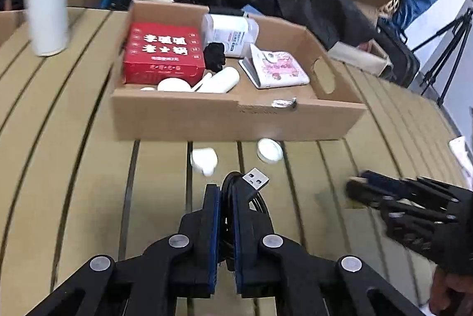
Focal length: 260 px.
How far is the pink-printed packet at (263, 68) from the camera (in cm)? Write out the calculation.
Real size ~ 12.2 cm
Edges: (239, 62), (309, 79)
Size in pixels = sqrt((309 - 239)**2 + (79 - 62)**2) = 72 px
Depth = focal length * real size / size in pixels = 260 * 12.2 / 72 = 44.1 cm
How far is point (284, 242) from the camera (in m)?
0.076
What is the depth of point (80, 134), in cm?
25.0
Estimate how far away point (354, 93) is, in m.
0.328
